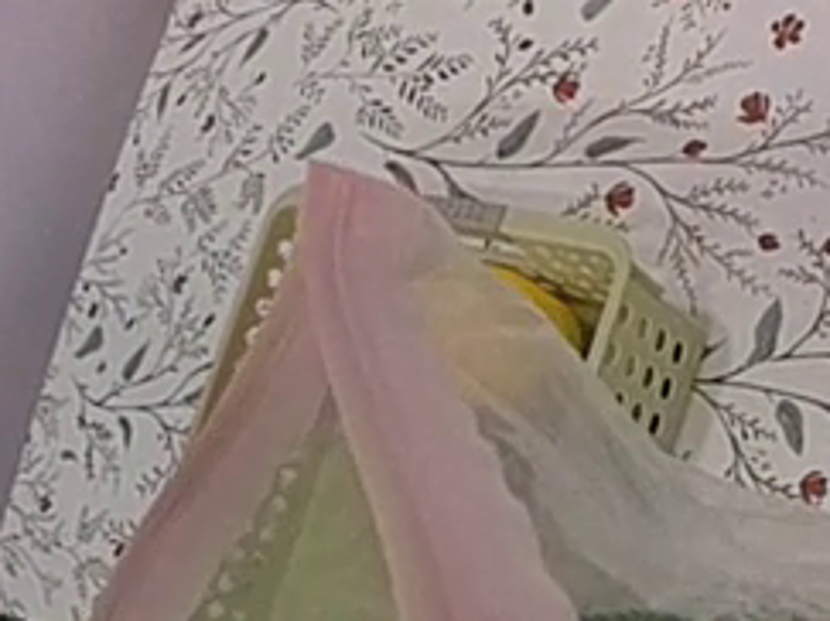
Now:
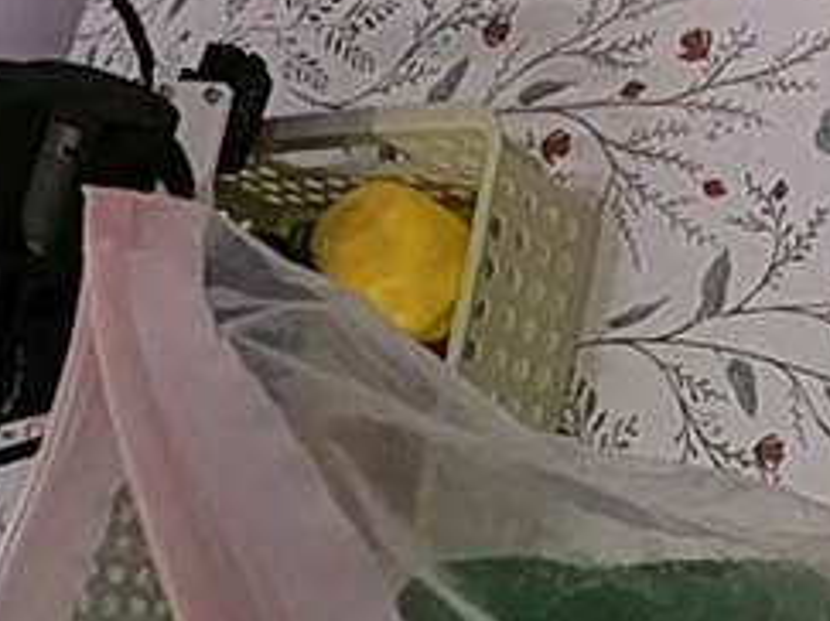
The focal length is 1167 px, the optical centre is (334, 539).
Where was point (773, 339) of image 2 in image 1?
[820, 383]
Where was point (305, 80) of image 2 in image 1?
[378, 126]
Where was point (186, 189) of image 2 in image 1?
moved
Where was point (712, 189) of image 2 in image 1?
[766, 243]
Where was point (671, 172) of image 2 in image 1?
[728, 225]
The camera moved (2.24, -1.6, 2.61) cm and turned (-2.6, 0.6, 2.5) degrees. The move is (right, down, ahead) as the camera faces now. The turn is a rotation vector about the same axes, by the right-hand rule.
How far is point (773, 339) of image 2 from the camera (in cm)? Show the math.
Match in image 1: (820, 383)
Lens distortion: too large to triangulate
Estimated depth ≈ 39.0 cm
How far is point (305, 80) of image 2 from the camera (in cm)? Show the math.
Match in image 1: (378, 126)
Lens distortion: too large to triangulate
Estimated depth ≈ 58.0 cm
